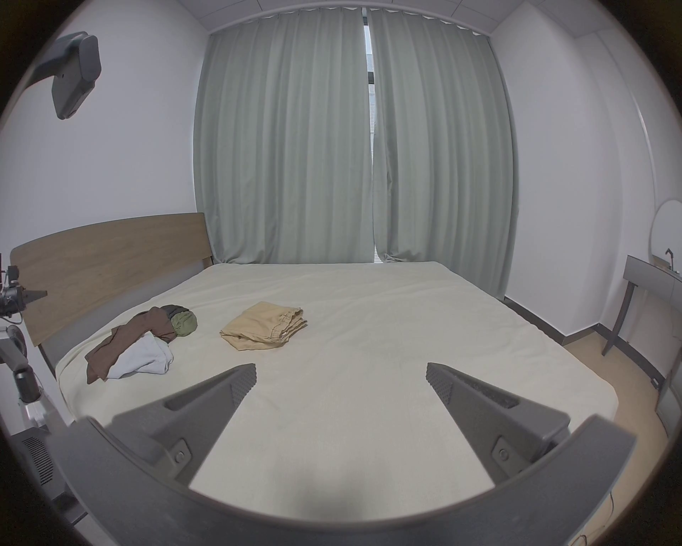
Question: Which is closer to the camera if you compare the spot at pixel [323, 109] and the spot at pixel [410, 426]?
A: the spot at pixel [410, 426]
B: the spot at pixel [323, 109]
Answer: A

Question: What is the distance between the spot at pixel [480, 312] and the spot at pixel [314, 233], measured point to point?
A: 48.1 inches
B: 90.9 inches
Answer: A

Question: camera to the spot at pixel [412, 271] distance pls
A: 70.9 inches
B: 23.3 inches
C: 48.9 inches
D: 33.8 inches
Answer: C

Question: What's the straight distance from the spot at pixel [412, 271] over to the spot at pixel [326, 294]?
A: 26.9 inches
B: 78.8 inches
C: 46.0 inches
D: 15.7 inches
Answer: A

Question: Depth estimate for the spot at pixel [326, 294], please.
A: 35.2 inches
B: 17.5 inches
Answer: A

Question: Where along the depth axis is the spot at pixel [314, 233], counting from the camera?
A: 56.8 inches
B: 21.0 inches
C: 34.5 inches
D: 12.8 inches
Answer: A

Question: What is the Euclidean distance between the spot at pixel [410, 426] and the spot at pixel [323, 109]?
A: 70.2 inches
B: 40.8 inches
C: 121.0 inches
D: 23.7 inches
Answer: A

